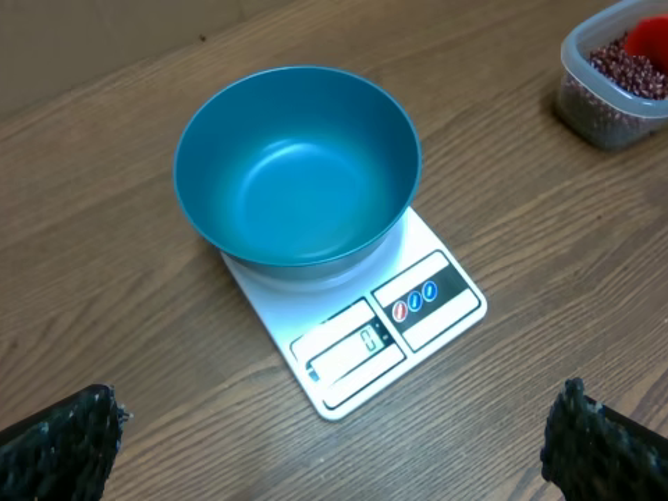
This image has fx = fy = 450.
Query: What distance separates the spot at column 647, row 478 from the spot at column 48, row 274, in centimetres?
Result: About 43.3 centimetres
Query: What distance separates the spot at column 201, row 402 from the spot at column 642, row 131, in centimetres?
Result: About 43.5 centimetres
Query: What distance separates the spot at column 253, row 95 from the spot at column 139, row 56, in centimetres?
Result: About 24.5 centimetres
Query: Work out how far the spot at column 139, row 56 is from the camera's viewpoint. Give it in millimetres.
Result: About 507 millimetres
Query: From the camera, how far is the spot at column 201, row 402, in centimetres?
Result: About 33.3 centimetres
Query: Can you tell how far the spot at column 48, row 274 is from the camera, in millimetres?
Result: About 387 millimetres
